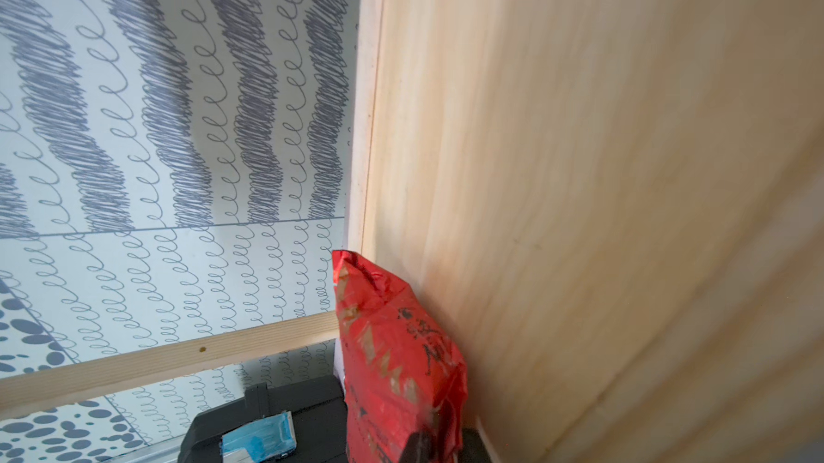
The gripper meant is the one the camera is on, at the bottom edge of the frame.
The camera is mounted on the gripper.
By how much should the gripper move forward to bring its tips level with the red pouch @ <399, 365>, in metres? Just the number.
0.010

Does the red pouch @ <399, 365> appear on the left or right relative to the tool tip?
left

